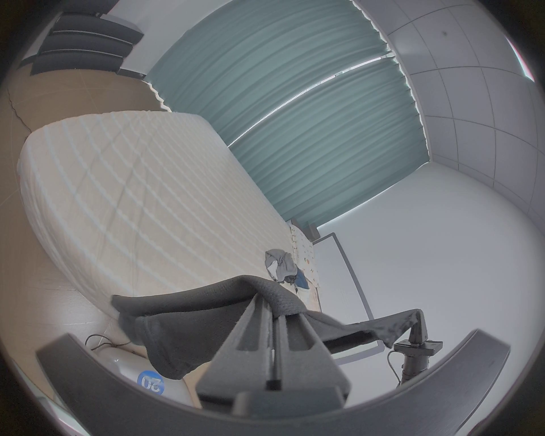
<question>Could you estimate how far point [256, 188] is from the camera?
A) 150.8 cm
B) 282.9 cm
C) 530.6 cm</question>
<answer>A)</answer>
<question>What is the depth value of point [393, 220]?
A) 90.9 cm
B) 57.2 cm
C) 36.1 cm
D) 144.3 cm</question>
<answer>D)</answer>
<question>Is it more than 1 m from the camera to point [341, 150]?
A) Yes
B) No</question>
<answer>A)</answer>
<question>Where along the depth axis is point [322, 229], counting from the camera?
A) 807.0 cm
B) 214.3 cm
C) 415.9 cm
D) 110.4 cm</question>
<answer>B)</answer>
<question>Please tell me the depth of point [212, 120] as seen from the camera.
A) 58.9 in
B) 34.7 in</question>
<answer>A)</answer>
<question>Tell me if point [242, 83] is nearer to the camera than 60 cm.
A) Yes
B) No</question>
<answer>B)</answer>
